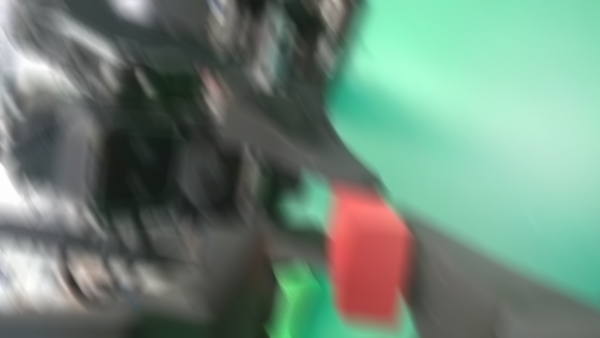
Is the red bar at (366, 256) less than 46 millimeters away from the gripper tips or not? Yep.
